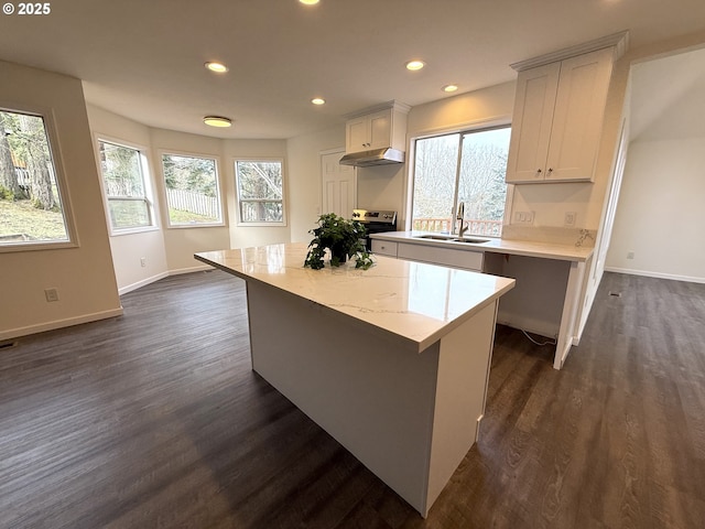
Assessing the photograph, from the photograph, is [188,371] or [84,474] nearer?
[84,474]

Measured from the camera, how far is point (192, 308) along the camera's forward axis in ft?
11.3

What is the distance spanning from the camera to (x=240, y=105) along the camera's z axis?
3.40 m

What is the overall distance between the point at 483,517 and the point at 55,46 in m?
3.98

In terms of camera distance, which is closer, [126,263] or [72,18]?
[72,18]

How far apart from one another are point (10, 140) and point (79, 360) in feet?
6.90

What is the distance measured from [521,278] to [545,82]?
67.2 inches

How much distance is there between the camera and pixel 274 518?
3.84ft

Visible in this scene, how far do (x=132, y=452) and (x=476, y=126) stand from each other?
147 inches

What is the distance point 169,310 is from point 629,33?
4773mm

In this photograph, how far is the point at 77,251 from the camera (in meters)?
2.94

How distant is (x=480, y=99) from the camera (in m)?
2.90

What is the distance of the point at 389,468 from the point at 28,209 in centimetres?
379

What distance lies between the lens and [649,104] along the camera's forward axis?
3.29 metres

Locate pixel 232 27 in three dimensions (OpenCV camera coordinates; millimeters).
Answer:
(-794, -1577, 1893)

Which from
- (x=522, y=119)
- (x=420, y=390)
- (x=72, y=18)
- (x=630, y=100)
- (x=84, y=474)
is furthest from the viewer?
(x=630, y=100)

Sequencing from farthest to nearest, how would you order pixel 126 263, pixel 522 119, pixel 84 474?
pixel 126 263, pixel 522 119, pixel 84 474

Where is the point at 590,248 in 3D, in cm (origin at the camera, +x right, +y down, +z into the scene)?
(193, -13, 230)

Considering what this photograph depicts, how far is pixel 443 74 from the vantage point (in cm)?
256

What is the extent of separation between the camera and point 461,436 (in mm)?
1373

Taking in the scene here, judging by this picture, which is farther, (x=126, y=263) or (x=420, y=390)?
(x=126, y=263)

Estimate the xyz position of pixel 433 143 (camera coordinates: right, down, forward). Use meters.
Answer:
(0.99, -1.48, 3.49)

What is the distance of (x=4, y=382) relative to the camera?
2.03m
